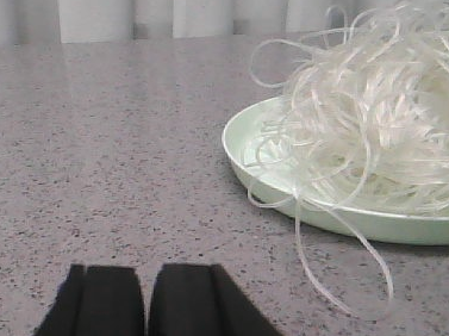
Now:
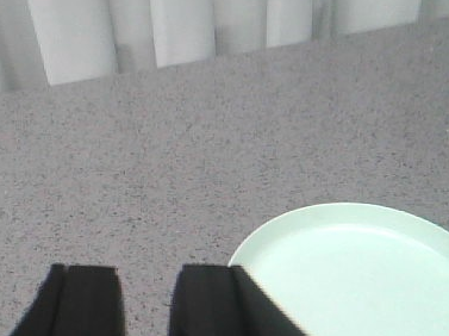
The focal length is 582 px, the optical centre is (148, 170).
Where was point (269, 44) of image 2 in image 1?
[288, 30]
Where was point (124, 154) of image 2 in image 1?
[129, 80]
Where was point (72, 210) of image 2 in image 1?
[65, 107]
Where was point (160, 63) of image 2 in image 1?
[176, 39]
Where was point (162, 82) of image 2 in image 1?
[176, 48]
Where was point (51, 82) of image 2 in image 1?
[64, 45]
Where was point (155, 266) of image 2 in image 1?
[149, 138]
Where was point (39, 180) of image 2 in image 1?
[36, 91]
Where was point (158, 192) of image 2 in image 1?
[161, 100]
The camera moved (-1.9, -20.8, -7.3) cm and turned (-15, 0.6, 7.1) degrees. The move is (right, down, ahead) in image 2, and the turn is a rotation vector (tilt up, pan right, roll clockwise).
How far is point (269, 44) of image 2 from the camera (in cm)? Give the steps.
Match in image 1: (288, 30)
Lens distortion: small
With the camera's turn undone = (288, 30) rotated by (15, -0.6, -7.1) degrees = (266, -164)
Parallax in y = -164 − 44 = -208 px
Pixels from centre = -164 − 170 = -334 px
Depth = (focal length × move down − pixels from centre × move ahead) / parallax = (582 × (-20.8) − (-334) × (-7.3)) / (-208) = (-12105.6 − 2438.2) / (-208) = -14543.8 / (-208) = 69.9 cm
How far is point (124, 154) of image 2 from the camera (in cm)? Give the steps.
Match in image 1: (129, 80)
Lens distortion: small
With the camera's turn undone = (129, 80) rotated by (15, -0.6, -7.1) degrees = (99, -82)
Parallax in y = -82 − 154 = -236 px
Pixels from centre = -82 − 170 = -252 px
Depth = (focal length × move down − pixels from centre × move ahead) / parallax = (582 × (-20.8) − (-252) × (-7.3)) / (-236) = (-12105.6 − 1839.6) / (-236) = -13945.2 / (-236) = 59.1 cm
